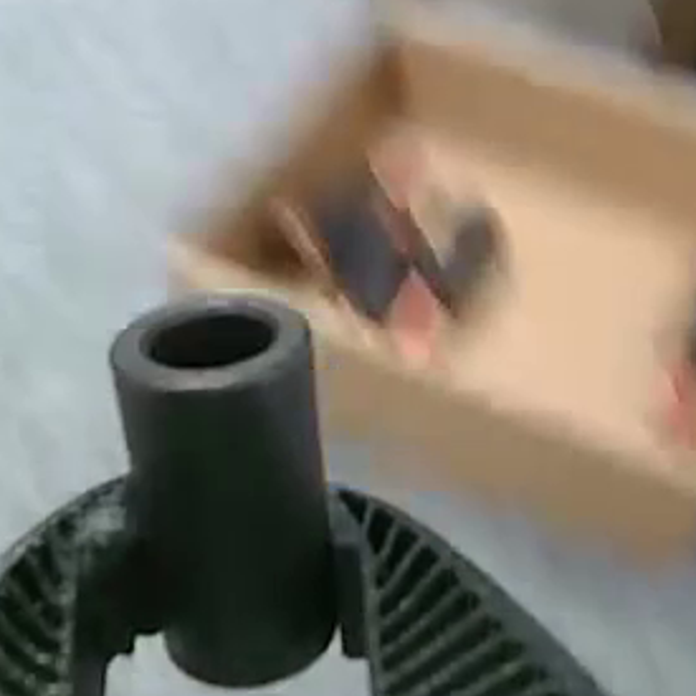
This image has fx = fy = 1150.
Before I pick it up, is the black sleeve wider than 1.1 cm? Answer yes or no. yes
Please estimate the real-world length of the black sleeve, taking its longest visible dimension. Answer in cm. I'd guess 4.3 cm.
